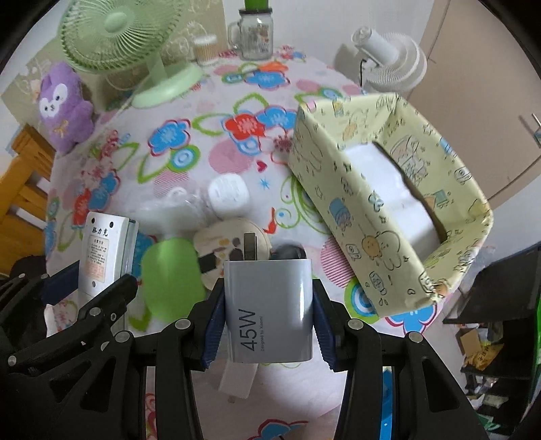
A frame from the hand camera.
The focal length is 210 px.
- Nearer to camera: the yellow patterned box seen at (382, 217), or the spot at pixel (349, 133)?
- The yellow patterned box seen at (382, 217)
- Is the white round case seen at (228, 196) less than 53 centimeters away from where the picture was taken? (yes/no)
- Yes
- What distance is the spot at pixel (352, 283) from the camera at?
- 20.4 centimeters
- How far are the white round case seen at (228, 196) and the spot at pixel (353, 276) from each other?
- 15.9 centimeters
